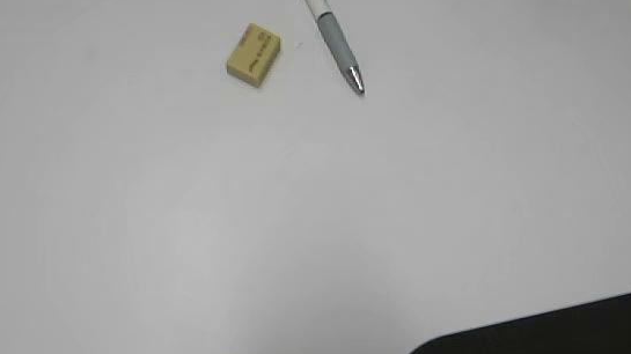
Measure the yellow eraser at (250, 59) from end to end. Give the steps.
Physical size ≈ 3.4 cm
Edges: (241, 78), (267, 30)
Size in the image = √((267 - 241)² + (78 - 30)²) = 55 px
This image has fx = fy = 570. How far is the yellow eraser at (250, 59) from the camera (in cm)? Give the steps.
Depth = focal length · physical size / size in the image = 570 · 3.4 / 55 = 35.2 cm
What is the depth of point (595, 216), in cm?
35.9
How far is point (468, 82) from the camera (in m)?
0.369
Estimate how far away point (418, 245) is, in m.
0.340
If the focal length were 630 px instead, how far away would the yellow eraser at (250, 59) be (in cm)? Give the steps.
Depth = focal length · physical size / size in the image = 630 · 3.4 / 55 = 38.9 cm
